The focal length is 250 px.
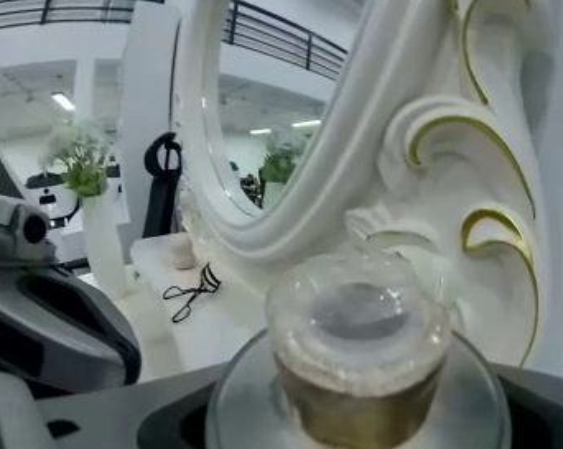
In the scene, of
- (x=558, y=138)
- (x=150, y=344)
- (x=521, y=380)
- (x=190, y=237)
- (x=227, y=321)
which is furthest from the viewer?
(x=190, y=237)

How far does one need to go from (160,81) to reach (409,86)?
1227 millimetres

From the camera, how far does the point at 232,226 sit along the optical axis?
307 millimetres

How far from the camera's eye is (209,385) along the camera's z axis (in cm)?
7.9

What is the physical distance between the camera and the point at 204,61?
403 millimetres

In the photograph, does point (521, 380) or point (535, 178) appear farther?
point (535, 178)

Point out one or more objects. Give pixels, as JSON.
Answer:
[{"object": "small container", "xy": [359, 369]}]

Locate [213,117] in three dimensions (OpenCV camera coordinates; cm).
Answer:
(-12.0, -17.6, 41.9)

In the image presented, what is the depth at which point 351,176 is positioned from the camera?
154 mm

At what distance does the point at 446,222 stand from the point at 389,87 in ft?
0.262

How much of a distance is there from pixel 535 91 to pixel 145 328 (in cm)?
47.0

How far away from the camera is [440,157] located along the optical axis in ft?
0.355

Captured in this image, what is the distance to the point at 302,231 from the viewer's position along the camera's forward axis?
197mm

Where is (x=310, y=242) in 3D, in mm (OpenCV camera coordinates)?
(23, 15, 202)

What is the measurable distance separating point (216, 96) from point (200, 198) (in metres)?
0.180

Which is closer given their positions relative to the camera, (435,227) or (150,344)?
(435,227)

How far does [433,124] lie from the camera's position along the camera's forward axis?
10.0cm

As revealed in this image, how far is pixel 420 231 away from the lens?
124 millimetres
